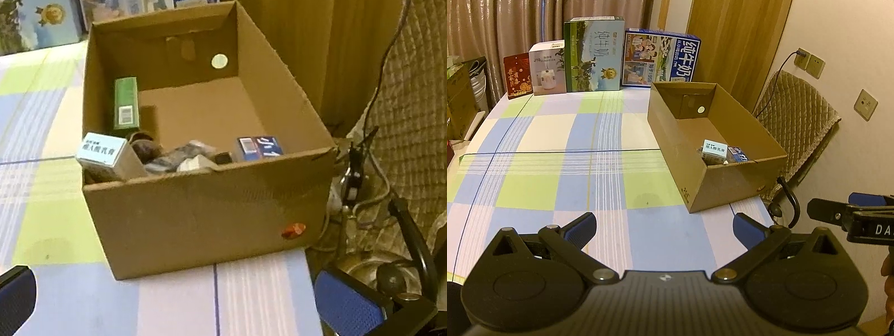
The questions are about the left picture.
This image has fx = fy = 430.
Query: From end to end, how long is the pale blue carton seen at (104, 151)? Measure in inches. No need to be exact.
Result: 2 inches
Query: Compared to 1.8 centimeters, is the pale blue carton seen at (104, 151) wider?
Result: yes
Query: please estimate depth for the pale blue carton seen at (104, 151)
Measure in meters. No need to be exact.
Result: 0.33 meters
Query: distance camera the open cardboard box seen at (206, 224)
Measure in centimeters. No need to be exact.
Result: 38 centimeters
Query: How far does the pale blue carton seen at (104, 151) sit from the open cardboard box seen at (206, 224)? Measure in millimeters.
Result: 113 millimeters
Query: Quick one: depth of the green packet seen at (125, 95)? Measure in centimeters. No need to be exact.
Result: 55 centimeters
